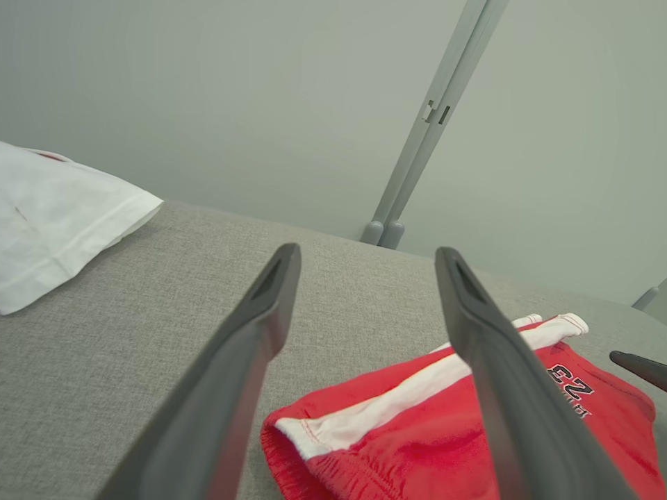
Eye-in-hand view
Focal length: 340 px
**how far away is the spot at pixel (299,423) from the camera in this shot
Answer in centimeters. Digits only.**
16.0

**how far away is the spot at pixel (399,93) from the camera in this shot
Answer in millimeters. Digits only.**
548

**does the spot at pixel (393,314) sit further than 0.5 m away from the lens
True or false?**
false

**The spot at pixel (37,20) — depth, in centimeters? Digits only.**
45.1

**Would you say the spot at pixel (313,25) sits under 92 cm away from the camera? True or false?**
true

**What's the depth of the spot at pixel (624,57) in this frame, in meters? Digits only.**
0.548

